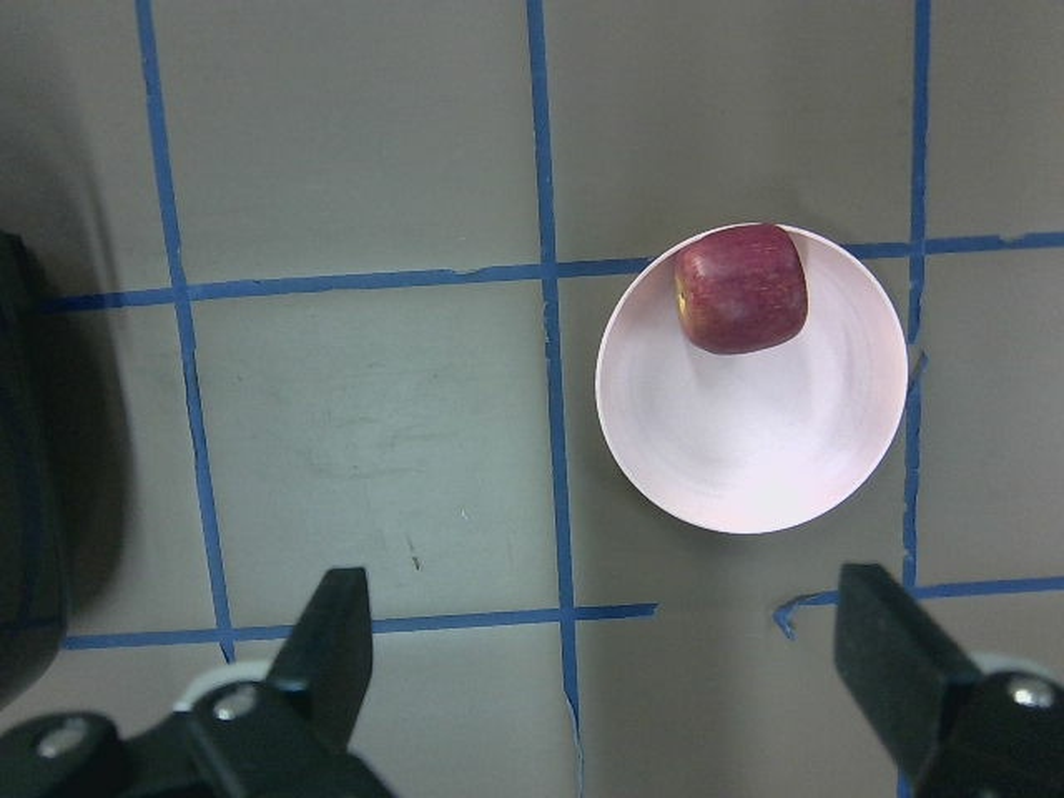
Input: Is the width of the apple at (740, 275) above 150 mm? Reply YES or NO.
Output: NO
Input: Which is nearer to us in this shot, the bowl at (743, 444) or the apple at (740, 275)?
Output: the apple
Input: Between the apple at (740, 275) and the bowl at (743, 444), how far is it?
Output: 5.4 in
